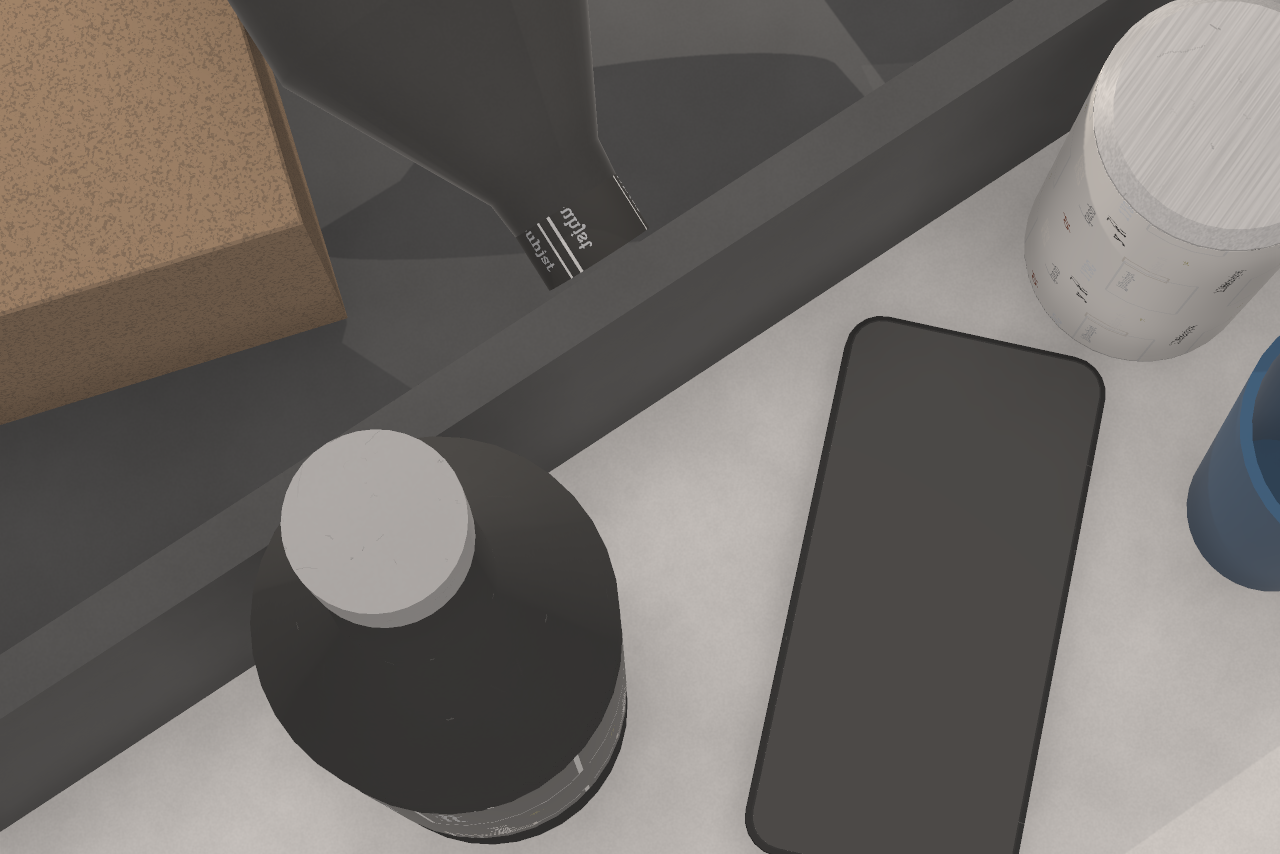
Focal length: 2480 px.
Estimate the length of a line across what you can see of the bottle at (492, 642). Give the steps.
Real size ≈ 7.6 cm
Edges: (251, 617), (623, 657)
Size in the image = √((623 − 251)² + (657 − 617)²) = 374 px
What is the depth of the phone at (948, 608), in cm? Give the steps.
Real size ≈ 7.5 cm
Edges: (795, 578), (1060, 631)
Size in the image = √((1060 − 795)² + (631 − 578)²) = 270 px
Distance from the camera = focal length × real size / size in the image = 2480 × 7.5 / 270 = 68.9 cm
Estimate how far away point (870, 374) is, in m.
0.701
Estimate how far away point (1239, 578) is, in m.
0.686
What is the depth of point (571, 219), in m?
0.610
